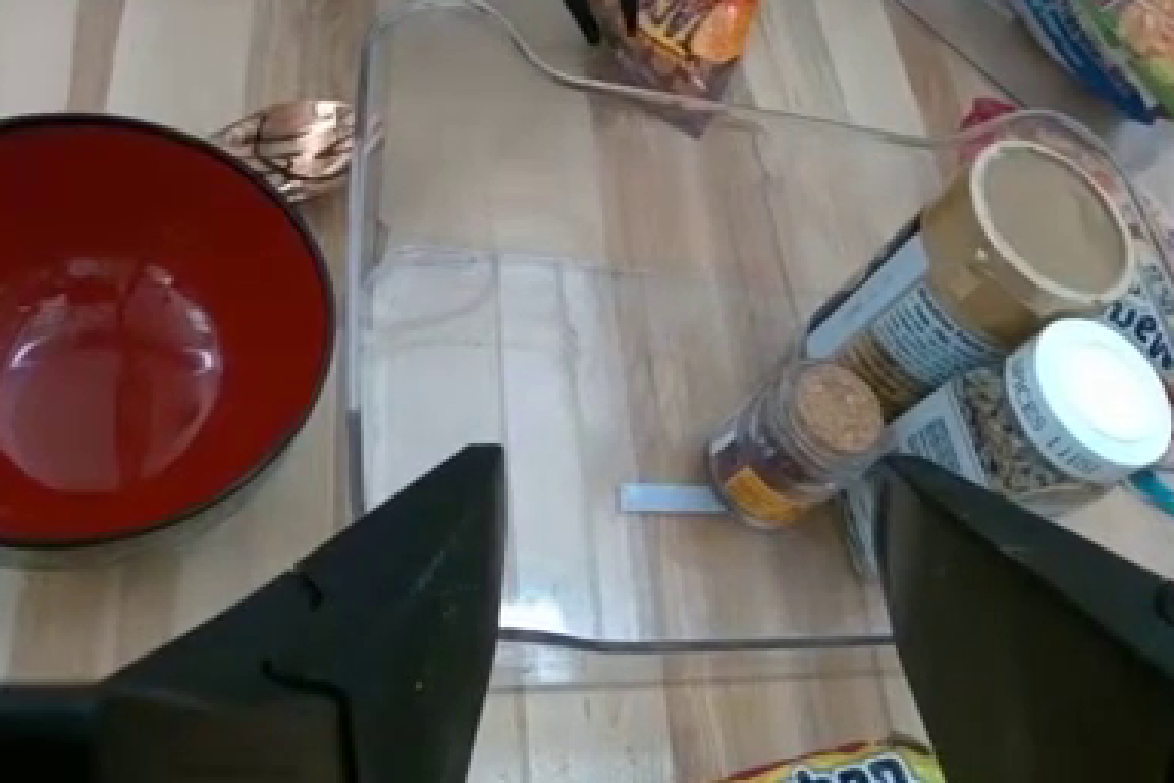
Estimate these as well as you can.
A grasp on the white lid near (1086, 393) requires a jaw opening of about 0.043 m.
